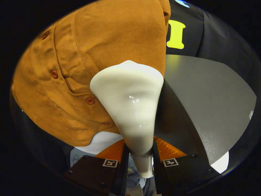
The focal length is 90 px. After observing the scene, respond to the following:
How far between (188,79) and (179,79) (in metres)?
0.03

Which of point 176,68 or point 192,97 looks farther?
point 176,68

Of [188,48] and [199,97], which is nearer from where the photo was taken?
[199,97]

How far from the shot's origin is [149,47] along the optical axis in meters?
0.10

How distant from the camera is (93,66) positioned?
0.358 feet

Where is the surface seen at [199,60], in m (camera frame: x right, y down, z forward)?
(0.242, -0.166, 0.224)

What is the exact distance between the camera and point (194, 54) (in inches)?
23.91

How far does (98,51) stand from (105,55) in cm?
1.3

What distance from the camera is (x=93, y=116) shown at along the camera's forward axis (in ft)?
0.49

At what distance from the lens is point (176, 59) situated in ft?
0.68

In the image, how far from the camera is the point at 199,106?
10.3 cm

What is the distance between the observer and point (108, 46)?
0.10 meters

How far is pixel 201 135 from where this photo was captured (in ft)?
0.24

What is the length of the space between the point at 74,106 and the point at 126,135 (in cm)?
10.5

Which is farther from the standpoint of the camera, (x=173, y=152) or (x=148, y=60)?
(x=148, y=60)

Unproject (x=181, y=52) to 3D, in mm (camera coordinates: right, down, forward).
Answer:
(419, -463, 587)

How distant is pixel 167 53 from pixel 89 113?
715mm

